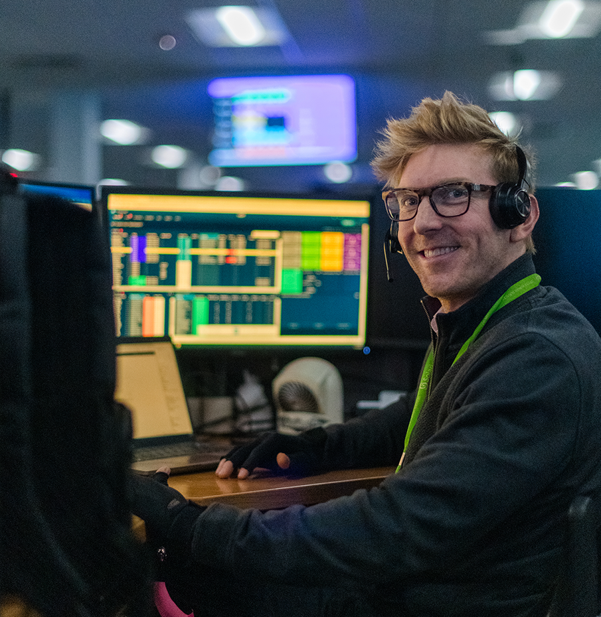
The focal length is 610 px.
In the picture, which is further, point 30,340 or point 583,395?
point 583,395

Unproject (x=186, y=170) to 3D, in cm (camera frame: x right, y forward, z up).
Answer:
(-188, 1010, 228)

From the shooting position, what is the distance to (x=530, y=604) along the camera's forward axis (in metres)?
0.83

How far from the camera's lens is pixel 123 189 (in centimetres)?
162

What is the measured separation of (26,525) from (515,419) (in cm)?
58

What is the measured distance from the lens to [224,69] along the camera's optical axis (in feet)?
18.2

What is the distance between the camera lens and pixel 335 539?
2.64 feet

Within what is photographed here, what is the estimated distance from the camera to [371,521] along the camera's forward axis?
793mm

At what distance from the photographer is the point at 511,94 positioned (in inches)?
228

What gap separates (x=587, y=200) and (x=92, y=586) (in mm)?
1331

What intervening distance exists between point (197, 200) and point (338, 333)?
0.54 metres

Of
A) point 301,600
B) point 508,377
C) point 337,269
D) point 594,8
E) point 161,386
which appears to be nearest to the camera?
point 508,377

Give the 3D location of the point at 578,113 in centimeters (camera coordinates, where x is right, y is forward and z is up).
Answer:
(279, 613, 196)

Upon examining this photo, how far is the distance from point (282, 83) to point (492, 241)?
307cm

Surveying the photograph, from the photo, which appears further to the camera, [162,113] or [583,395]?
[162,113]

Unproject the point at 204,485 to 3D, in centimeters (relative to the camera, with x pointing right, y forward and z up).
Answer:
(-17, 109, -32)

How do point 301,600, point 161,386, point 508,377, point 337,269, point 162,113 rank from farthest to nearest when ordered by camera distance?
point 162,113 > point 337,269 > point 161,386 > point 301,600 > point 508,377

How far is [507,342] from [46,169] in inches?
239

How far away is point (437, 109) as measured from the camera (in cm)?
108

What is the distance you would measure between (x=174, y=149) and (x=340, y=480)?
26.8 feet

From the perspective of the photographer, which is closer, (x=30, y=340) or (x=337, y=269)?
(x=30, y=340)

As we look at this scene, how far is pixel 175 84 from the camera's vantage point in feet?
19.4

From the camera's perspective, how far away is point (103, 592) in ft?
2.10
